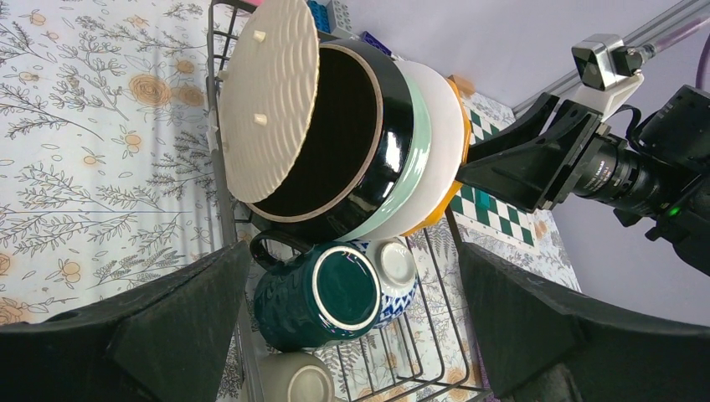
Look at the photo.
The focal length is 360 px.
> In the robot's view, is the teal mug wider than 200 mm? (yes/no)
No
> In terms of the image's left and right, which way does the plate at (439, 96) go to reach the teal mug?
Left
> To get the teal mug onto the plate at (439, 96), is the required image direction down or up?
Up
